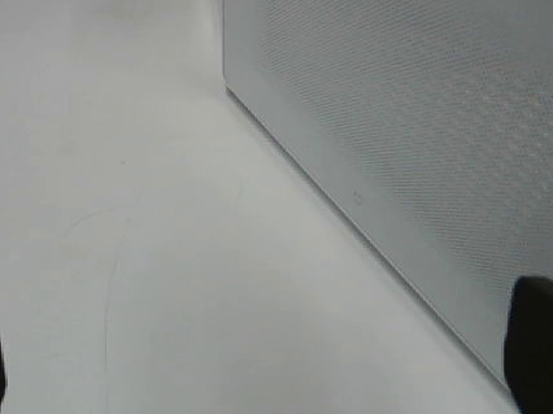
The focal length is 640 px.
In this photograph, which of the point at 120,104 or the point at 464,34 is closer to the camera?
the point at 464,34

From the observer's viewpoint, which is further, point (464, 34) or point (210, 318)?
point (210, 318)

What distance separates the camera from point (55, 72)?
1.852 ft

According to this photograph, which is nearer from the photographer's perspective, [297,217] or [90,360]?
[90,360]

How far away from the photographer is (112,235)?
1.484 ft

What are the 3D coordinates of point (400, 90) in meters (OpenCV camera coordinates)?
(0.069, -0.065, 0.357)

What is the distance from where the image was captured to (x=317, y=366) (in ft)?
1.306

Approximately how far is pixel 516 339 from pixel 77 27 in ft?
1.889

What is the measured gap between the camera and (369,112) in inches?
15.36

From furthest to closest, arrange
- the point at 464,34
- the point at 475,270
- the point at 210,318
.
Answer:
the point at 210,318 → the point at 475,270 → the point at 464,34

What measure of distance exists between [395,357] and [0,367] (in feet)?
1.035

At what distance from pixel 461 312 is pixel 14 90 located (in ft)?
1.328

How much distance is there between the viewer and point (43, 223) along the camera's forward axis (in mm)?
456

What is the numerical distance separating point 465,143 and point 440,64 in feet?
0.139

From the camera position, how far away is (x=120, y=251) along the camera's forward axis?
44.5 centimetres

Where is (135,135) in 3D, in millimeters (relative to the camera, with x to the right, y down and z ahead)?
(-115, -58, 518)

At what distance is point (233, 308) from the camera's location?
1.380ft

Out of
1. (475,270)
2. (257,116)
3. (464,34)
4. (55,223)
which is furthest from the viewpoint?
(257,116)

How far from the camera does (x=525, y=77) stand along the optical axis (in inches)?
11.16

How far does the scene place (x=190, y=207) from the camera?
474 millimetres

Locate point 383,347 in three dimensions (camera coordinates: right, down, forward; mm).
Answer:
(67, 88, 409)

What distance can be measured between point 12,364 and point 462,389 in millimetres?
272

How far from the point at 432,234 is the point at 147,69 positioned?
31.3cm
